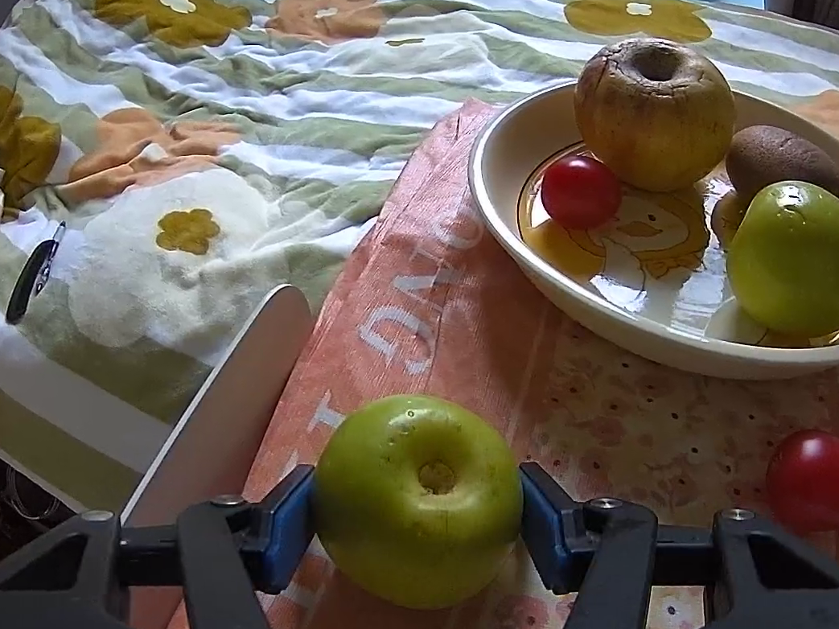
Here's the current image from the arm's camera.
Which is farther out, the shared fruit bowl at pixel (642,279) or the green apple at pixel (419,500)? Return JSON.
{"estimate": "shared fruit bowl"}

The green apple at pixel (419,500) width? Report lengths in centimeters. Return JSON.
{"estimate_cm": 5}

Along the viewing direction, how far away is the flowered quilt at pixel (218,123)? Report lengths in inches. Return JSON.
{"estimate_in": 31}

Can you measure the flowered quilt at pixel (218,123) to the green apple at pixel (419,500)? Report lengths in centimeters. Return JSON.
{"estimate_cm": 80}

